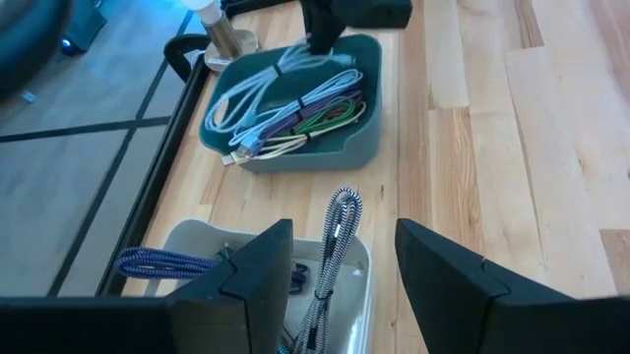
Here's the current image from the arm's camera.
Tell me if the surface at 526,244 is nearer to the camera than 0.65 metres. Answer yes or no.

yes

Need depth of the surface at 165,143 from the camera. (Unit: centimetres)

about 48.3 centimetres

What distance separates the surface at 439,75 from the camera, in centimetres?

about 40.0 centimetres

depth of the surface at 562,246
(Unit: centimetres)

about 26.8 centimetres

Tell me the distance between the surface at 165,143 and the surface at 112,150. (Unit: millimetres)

about 1914 millimetres

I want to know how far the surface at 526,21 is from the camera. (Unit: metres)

about 0.398 metres

